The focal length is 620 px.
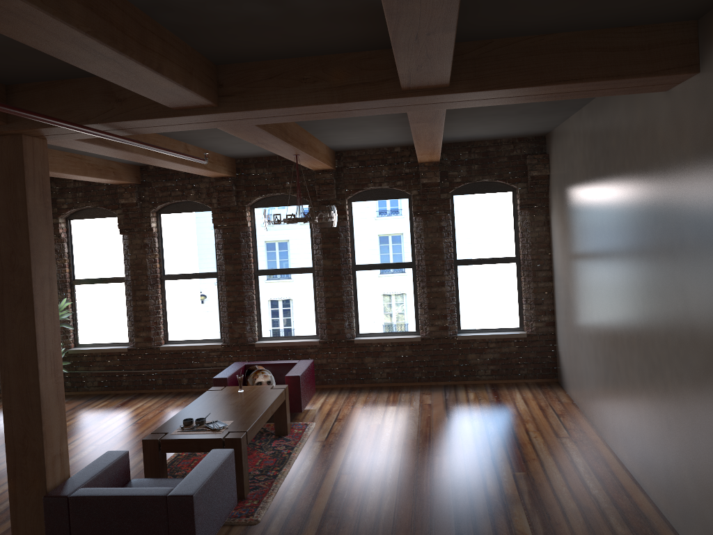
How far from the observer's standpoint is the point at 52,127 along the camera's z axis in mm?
4123

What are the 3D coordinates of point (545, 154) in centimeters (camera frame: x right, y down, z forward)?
(253, -113, 827)

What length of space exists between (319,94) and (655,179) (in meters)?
2.49

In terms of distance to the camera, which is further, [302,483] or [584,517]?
[302,483]

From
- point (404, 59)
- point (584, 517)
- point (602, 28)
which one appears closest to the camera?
point (404, 59)

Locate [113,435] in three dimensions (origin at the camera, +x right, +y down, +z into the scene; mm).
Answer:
(-2886, 2332, 7316)

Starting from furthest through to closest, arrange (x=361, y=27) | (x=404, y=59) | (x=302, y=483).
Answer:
(x=302, y=483), (x=361, y=27), (x=404, y=59)

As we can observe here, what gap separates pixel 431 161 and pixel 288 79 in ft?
15.6

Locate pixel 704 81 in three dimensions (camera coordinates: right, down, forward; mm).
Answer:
(2012, -908, 3567)

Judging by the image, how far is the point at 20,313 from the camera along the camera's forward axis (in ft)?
14.1

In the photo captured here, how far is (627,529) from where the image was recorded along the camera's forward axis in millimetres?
4462

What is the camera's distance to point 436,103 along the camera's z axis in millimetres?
4065

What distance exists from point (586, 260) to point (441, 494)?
292cm

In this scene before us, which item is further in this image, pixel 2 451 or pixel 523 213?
pixel 523 213

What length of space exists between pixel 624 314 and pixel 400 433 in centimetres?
277

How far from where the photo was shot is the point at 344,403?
26.5 ft

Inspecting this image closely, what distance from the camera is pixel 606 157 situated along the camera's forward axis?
5.62 meters

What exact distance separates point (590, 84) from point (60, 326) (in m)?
8.14

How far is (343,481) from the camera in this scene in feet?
18.4

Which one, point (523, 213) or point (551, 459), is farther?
point (523, 213)

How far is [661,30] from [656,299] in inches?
76.5

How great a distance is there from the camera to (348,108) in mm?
4051

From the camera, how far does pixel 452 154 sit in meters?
8.59
